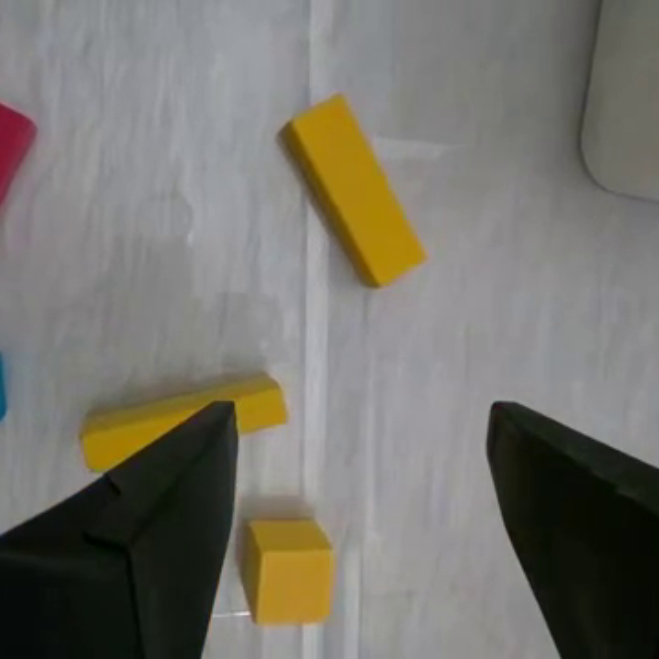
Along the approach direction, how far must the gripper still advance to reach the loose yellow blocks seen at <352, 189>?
14.8 cm or so.
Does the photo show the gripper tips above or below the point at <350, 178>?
In the photo, the gripper tips are below the point at <350, 178>.
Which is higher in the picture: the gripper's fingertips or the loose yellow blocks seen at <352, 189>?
The loose yellow blocks seen at <352, 189> is higher in the picture.
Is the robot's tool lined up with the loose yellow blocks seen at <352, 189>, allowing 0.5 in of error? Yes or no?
No
